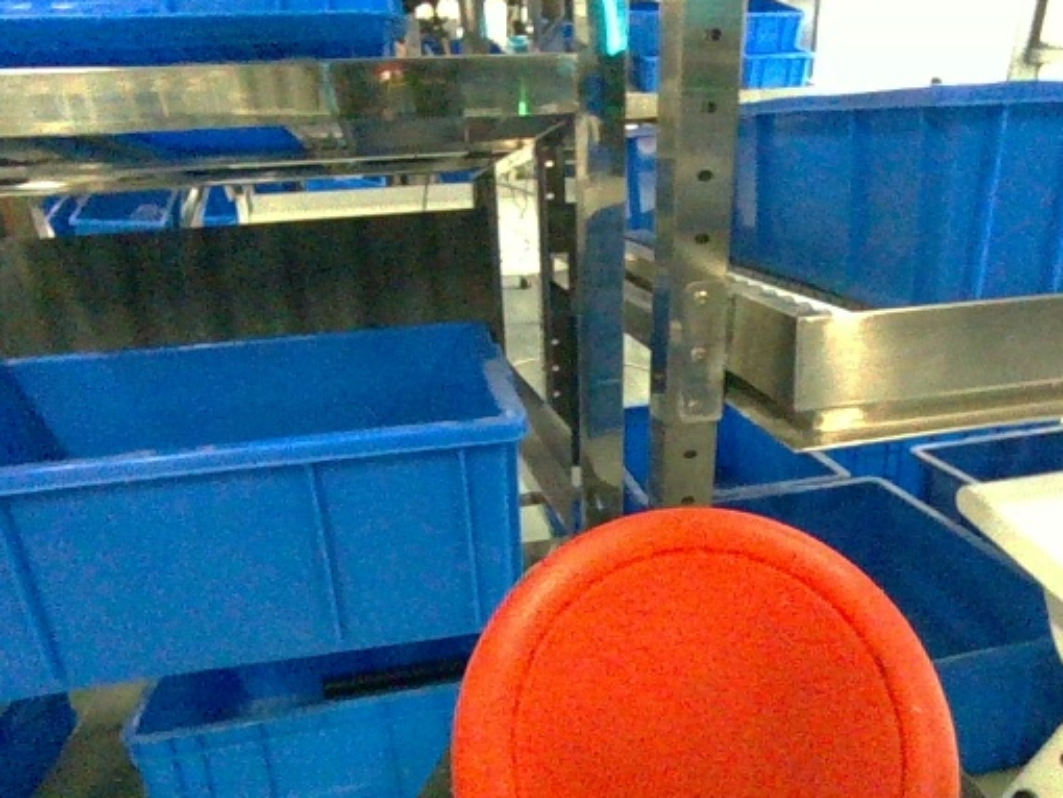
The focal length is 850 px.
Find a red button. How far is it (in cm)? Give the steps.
Position in the image: (709, 744)
Opposite edges: (455, 724), (953, 724)
Size in the image = 953 - 455 = 498 px
Real size ≈ 4.0 cm
Distance = focal length · real size / size in the image = 850 · 4.0 / 498 = 6.8 cm
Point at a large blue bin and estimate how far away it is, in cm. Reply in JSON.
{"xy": [221, 507], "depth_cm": 52.5}
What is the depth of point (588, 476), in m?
0.69
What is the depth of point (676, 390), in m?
0.71
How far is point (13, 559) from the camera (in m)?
0.51
